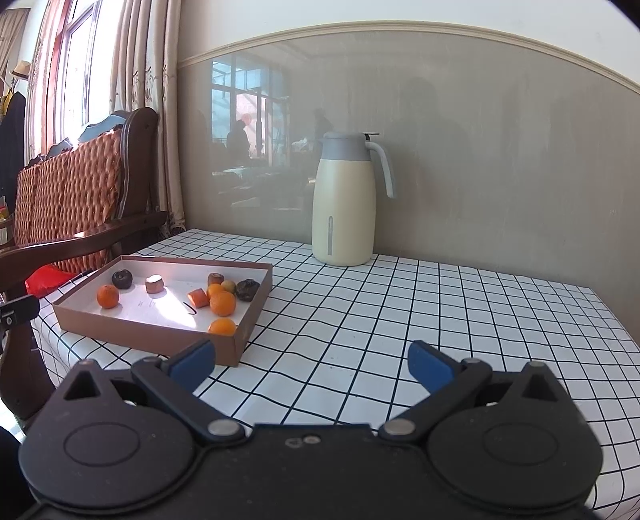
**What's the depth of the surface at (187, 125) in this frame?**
77.7 centimetres

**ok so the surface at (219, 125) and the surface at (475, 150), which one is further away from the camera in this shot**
the surface at (219, 125)

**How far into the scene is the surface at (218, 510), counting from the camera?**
3.4 centimetres

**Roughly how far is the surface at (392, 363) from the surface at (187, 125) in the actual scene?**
85.7 centimetres

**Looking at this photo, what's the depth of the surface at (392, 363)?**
33.6 centimetres

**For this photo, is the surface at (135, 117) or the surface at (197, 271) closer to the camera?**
the surface at (197, 271)

